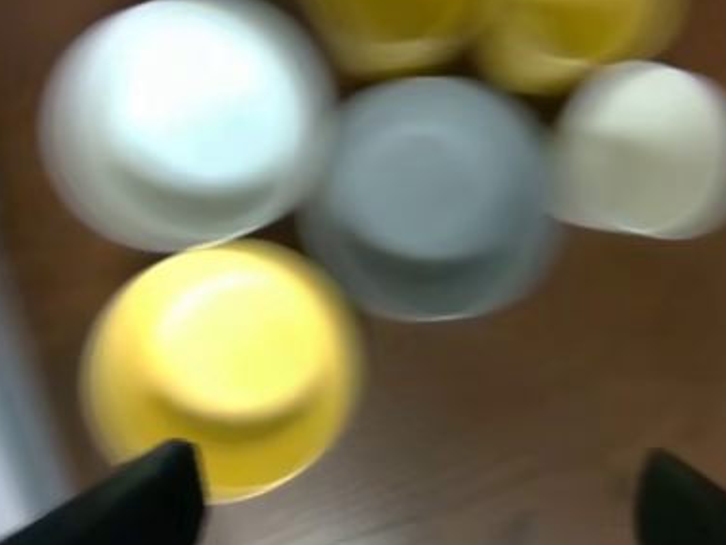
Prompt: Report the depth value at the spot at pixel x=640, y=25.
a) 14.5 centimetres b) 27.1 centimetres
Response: b)

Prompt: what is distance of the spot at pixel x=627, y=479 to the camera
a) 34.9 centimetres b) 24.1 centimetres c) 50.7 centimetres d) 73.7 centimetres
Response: a)

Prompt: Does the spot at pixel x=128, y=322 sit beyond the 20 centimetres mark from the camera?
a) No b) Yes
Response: b)

